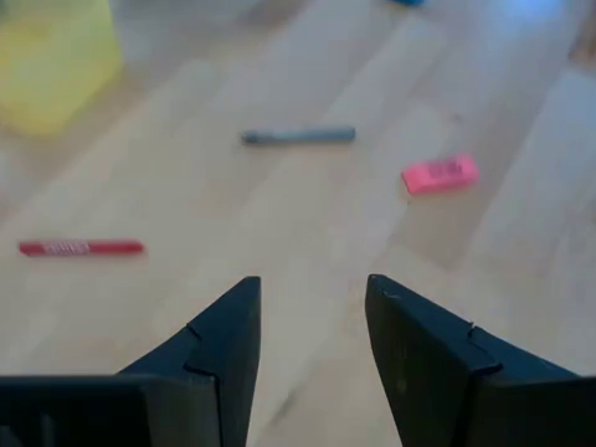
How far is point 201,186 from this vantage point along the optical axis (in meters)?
0.297

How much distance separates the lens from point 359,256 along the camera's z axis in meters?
0.271

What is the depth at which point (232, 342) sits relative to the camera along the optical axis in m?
0.069

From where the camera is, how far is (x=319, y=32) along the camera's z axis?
38.6cm

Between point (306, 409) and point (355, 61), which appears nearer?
point (306, 409)

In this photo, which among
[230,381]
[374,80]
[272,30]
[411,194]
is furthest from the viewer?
[272,30]

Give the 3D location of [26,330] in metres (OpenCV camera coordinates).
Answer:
(-0.172, 0.068, 0.241)

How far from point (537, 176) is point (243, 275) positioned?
225mm

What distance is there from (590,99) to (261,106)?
0.270 meters

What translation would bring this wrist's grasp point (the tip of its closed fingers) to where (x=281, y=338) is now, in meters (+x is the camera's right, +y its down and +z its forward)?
(-0.013, 0.049, 0.133)

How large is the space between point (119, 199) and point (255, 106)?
0.440 ft

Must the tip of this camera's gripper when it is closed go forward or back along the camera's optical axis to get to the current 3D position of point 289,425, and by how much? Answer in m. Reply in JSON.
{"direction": "forward", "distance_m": 0.110}

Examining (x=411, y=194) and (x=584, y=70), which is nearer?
(x=411, y=194)

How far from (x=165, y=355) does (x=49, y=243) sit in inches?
10.22

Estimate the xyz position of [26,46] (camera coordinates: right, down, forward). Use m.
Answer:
(-0.265, -0.173, 0.375)

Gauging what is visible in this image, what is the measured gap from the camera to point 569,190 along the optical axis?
0.299m

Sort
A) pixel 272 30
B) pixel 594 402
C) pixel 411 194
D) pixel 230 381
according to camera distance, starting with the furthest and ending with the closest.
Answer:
pixel 272 30 > pixel 411 194 > pixel 230 381 > pixel 594 402

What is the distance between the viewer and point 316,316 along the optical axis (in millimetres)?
250

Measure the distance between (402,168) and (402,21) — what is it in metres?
0.178

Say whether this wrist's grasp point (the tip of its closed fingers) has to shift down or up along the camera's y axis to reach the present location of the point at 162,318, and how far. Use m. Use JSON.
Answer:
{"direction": "down", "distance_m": 0.040}

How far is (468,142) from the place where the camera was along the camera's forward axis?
0.320 metres

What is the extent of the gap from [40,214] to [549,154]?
0.384 meters

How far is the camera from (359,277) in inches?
10.37

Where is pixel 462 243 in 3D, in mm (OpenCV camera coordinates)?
(110, 14, 277)

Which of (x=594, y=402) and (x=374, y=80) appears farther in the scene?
(x=374, y=80)

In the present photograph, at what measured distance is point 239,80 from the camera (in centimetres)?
35.4

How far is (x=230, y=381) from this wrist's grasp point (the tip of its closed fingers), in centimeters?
4.4
